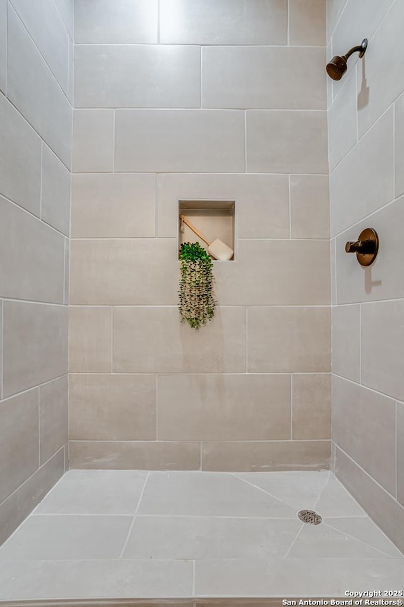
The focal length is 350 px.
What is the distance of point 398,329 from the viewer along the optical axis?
3.33 ft

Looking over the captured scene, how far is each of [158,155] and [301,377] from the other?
3.79 feet

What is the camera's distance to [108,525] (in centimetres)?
110

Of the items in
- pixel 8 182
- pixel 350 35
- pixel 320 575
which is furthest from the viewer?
pixel 350 35

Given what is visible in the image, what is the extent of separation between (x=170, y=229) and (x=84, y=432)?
950 mm

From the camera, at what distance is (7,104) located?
1.04 meters

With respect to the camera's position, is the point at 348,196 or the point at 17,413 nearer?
the point at 17,413

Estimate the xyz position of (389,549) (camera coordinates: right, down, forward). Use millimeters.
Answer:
(534, 700, 986)

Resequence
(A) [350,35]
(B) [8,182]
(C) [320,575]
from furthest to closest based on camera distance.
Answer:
(A) [350,35]
(B) [8,182]
(C) [320,575]

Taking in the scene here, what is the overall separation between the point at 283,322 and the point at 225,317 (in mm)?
254

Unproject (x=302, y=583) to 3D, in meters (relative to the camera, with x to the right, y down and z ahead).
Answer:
(0.25, 0.69, 0.85)

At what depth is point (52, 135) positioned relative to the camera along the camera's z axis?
1.34 metres

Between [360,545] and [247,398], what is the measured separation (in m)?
0.63

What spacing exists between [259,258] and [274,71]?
0.84 meters

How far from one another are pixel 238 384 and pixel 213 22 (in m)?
1.59

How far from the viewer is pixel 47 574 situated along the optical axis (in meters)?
0.89

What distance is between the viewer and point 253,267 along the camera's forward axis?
1510 mm

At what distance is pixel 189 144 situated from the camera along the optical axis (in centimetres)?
152

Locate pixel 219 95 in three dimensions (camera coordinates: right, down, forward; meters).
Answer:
(0.08, -0.92, 1.53)

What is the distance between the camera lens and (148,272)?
1506 millimetres

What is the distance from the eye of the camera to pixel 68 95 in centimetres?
148

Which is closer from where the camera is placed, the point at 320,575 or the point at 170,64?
the point at 320,575

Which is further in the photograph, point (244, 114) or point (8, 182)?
point (244, 114)
